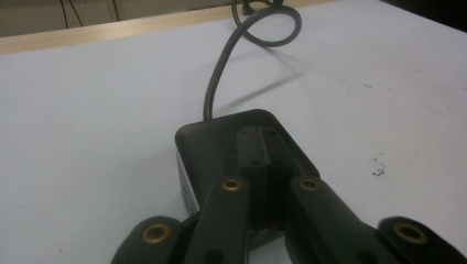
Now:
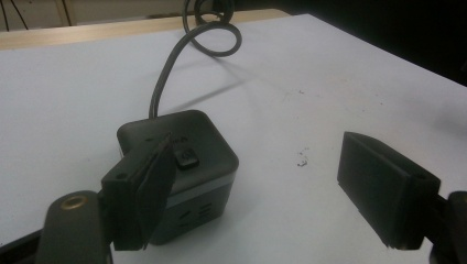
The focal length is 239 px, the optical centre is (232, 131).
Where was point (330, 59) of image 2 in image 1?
[400, 46]
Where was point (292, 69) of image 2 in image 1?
[355, 59]
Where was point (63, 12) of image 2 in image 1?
[112, 9]
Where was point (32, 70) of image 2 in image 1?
[87, 66]
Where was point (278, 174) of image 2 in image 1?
[349, 184]
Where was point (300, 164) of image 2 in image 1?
[375, 173]
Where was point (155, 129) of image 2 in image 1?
[219, 131]
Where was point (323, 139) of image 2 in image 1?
[400, 142]
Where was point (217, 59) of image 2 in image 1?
[269, 50]
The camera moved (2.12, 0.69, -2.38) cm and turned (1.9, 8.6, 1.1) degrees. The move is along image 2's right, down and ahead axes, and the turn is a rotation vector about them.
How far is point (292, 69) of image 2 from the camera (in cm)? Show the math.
In image 1: (355, 59)
Lens distortion: small
Corrected for the turn = (355, 59) rotated by (-1.9, -8.6, -1.1) degrees = (311, 70)
Parallax in x = 311 - 292 = 19 px
Pixels from centre = 311 - 232 = 79 px
Depth = (focal length · move right - pixels from centre · move ahead) / parallax = (239 · 2.12 - 79 · (-2.38)) / 19 = (506.68 - (-188.02)) / 19 = 694.7 / 19 = 36.6 cm
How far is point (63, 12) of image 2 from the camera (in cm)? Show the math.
In image 1: (112, 9)
Lens distortion: small
Corrected for the turn = (112, 9) rotated by (-1.9, -8.6, -1.1) degrees = (63, 11)
Parallax in y = 11 - 12 = -1 px, too small to triangulate
Depth ≈ 116.0 cm
